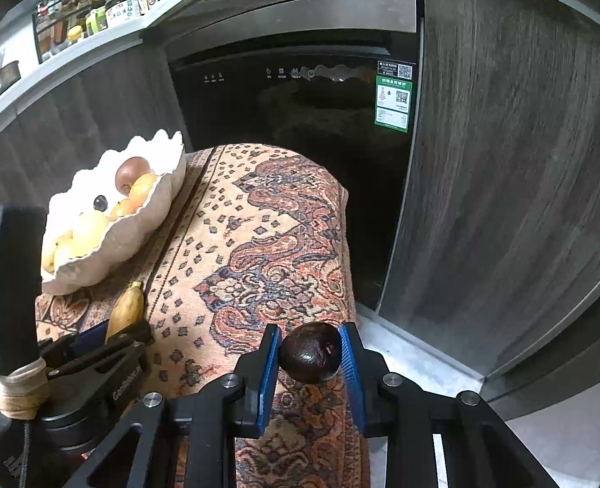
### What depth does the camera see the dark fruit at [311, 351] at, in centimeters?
10.1 cm

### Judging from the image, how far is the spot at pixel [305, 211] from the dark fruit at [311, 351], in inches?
6.9 in

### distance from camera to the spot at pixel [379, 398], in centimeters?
6.7 cm

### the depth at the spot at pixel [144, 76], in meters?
0.486 m

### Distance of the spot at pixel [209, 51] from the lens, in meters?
0.387 m

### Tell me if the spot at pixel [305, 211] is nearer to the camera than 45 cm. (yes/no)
yes

